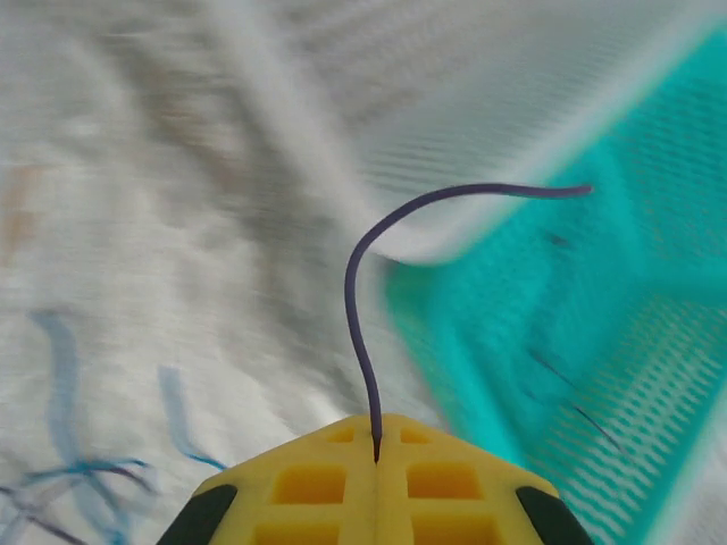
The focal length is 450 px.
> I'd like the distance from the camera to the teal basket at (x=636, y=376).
37.9 cm
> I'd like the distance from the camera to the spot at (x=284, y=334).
25.7 cm
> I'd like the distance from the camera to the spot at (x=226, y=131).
23.2 cm
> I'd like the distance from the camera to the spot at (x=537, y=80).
28.7 cm
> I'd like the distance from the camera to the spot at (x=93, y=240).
20.2 cm
